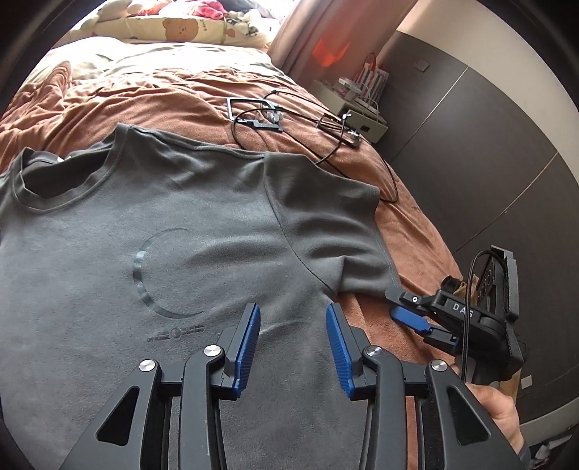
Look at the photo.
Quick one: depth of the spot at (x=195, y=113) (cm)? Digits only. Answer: 26.7
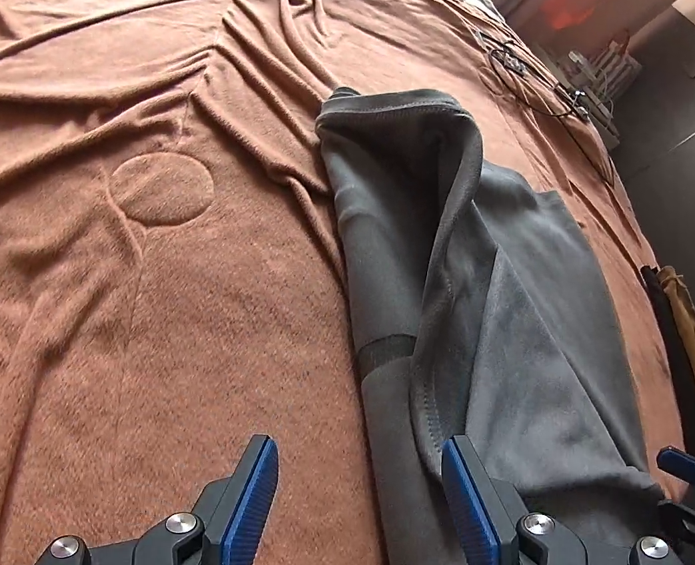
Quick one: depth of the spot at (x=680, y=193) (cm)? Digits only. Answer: 121.0
